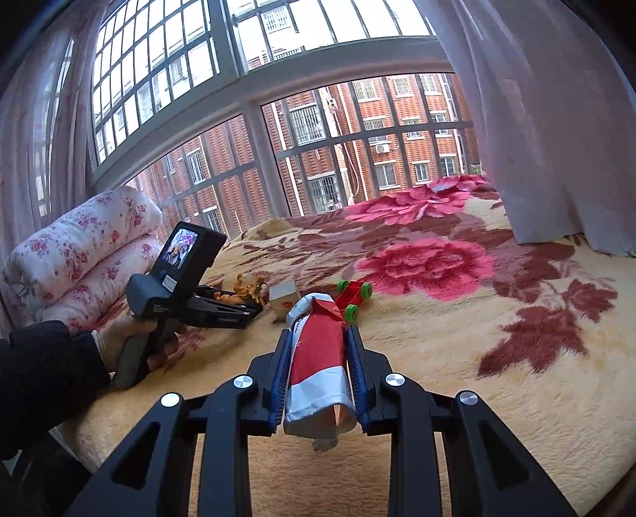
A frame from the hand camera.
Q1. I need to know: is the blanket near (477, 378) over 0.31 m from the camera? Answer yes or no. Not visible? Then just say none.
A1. no

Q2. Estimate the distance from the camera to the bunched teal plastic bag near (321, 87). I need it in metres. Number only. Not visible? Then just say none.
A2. none

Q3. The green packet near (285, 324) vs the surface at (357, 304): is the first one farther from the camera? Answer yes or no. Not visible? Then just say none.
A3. none

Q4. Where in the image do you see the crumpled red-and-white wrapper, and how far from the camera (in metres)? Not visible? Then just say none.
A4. (318, 358), 0.10 m

